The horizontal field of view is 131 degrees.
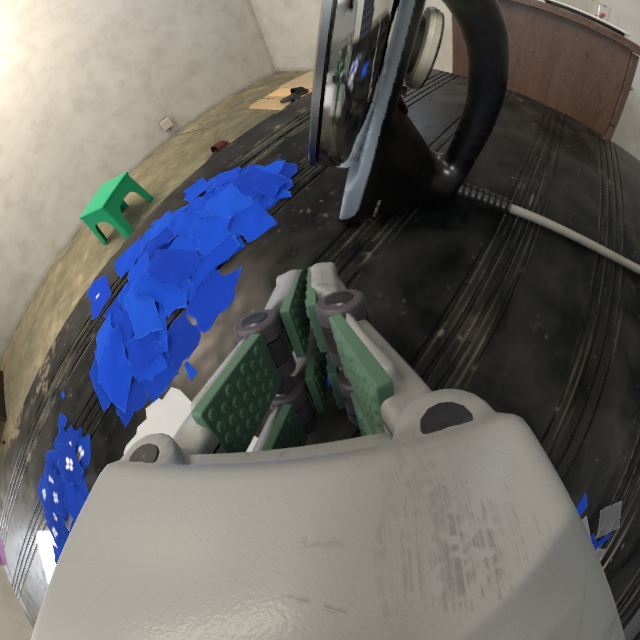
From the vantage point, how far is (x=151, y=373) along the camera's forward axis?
6.89 inches

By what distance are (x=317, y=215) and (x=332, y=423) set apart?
14.7 centimetres

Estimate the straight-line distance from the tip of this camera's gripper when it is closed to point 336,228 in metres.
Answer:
0.094

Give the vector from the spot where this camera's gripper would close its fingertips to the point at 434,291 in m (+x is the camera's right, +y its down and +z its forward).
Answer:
(0.069, -0.021, 0.028)

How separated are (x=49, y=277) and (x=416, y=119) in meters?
2.707

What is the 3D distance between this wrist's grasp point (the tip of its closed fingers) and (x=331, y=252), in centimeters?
7.4

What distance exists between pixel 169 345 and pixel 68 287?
1990mm

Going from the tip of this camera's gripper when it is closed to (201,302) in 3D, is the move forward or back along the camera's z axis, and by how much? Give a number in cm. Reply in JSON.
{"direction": "forward", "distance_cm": 6.1}

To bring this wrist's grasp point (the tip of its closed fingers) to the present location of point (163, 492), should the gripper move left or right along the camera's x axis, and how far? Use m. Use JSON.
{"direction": "left", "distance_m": 0.024}

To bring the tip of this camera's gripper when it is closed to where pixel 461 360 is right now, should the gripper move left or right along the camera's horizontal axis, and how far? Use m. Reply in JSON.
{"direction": "right", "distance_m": 0.077}

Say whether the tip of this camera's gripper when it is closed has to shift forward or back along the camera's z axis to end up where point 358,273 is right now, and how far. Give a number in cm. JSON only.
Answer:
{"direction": "forward", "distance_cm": 4.5}

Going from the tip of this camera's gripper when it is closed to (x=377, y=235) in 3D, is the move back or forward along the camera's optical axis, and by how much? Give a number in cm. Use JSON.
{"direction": "forward", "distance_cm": 5.3}

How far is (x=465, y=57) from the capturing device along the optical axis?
0.402 metres

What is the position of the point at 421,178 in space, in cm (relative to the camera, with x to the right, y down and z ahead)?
(6.5, -9.0, 15.5)

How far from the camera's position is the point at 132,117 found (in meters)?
1.514

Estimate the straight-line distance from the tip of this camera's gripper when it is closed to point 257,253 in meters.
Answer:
0.098

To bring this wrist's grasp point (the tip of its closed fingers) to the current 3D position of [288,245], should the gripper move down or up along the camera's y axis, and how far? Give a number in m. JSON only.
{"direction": "up", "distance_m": 0.057}

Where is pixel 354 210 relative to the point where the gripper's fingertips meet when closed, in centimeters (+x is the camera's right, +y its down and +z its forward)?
(2.3, -7.6, 4.4)

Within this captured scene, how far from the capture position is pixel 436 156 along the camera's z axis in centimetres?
16.3

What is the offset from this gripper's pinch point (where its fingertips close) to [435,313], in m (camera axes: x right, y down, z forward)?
(0.067, -0.008, 0.022)
